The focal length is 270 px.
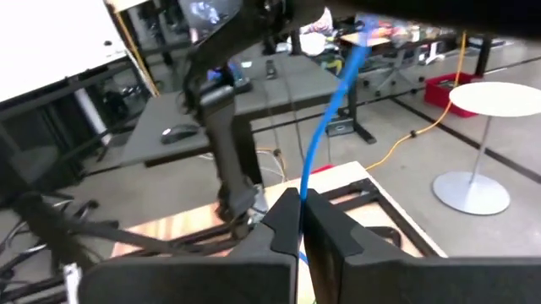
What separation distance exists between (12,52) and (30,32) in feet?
0.69

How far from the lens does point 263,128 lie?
2919 millimetres

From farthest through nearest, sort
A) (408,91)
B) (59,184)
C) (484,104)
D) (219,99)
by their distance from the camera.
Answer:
(408,91), (59,184), (484,104), (219,99)

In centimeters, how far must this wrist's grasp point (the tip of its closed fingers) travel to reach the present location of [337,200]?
67.2

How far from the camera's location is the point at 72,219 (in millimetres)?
549

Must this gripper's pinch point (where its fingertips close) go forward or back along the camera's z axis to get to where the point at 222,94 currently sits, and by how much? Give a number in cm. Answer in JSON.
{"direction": "forward", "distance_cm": 36.1}

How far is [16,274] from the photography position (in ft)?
5.49

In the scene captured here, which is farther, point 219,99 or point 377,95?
point 377,95

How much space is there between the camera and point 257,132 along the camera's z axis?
2884 mm

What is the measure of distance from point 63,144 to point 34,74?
610 millimetres

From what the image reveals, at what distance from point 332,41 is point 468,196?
1.68 metres

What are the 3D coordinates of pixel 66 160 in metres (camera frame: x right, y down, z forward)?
(-1.847, 0.072, 2.378)

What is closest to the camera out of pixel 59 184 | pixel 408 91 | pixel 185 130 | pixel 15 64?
pixel 185 130

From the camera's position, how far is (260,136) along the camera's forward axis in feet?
9.13

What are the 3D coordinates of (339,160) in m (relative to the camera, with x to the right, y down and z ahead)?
(0.522, 0.060, 2.234)

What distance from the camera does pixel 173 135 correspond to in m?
0.91

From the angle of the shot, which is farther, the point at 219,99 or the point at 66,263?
the point at 66,263

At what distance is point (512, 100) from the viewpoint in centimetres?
132.0

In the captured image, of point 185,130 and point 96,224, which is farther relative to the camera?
point 185,130

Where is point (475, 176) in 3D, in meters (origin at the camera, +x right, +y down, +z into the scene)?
(1.277, 0.155, 1.725)

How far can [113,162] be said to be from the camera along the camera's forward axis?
107.45 inches

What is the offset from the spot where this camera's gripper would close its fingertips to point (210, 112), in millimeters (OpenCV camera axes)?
(-124, -88, 361)

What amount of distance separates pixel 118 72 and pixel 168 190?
1.45m

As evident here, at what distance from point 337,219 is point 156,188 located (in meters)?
2.43

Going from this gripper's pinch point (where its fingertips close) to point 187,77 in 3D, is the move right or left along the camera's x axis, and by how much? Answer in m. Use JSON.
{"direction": "left", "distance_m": 0.153}

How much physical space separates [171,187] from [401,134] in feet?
6.66

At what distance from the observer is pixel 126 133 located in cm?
311.7
